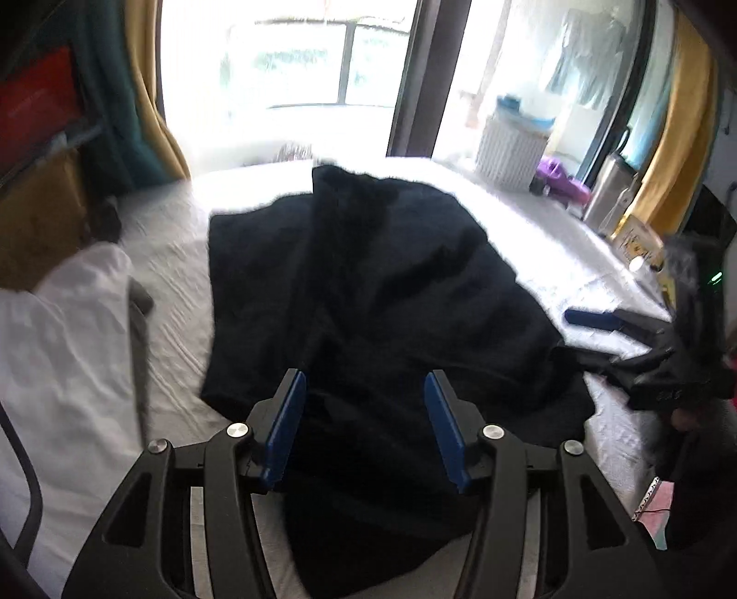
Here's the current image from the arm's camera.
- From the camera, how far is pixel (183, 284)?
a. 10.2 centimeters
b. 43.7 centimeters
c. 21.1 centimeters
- c
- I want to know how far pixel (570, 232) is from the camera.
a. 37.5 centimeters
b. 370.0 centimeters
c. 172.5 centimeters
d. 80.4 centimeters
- a
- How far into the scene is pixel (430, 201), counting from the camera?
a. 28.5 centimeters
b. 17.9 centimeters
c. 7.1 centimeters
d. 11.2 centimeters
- a
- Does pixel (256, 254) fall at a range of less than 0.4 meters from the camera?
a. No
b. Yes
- b
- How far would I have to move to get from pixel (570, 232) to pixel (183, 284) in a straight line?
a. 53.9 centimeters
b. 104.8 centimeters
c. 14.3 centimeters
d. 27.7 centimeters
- a
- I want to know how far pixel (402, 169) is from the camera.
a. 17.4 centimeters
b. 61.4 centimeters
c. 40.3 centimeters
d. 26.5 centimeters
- c
